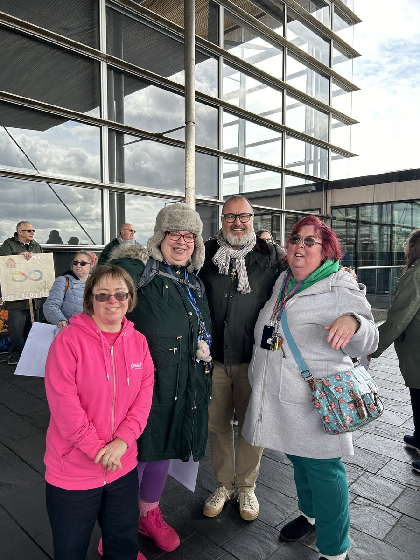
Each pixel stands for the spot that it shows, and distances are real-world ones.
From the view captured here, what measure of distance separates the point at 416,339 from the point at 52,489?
290 centimetres

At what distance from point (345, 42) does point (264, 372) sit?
16.1 m

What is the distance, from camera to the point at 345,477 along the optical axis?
2.09 m

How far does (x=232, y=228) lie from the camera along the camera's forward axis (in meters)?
2.61

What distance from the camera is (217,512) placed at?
101 inches

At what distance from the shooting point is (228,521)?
2.51 m

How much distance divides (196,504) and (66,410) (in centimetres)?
153

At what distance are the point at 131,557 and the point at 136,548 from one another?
4cm

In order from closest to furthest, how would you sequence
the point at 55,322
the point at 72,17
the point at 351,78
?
the point at 55,322 < the point at 72,17 < the point at 351,78

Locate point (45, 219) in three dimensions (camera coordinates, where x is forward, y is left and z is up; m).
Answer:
(7.14, 3.08, 1.14)

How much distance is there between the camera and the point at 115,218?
820 cm

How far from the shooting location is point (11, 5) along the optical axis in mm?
6660

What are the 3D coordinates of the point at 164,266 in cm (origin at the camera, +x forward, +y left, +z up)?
(228, 27, 8)

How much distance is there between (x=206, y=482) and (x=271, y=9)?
13.5 metres

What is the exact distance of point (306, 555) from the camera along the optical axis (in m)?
2.22

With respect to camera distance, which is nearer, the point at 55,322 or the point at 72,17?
the point at 55,322

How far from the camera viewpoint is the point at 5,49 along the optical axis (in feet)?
21.9

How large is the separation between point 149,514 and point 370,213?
45.6 feet

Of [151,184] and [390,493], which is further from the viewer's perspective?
[151,184]

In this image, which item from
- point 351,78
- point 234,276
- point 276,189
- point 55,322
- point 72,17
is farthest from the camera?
point 351,78

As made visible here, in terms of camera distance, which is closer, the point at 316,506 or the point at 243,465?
the point at 316,506

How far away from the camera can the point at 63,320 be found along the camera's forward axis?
13.9 feet

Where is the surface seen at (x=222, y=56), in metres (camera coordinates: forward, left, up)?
(10.37, -0.35, 6.06)
